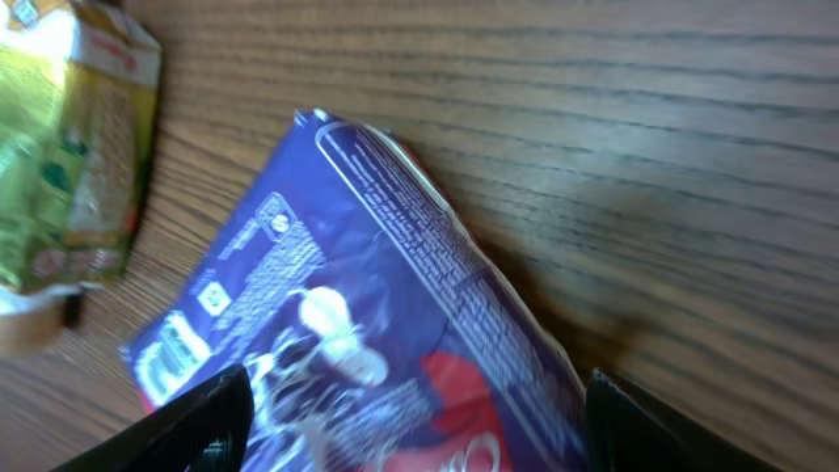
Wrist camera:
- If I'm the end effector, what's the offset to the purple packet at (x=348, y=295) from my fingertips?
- left 0.017 m, then up 0.013 m, then forward 0.019 m
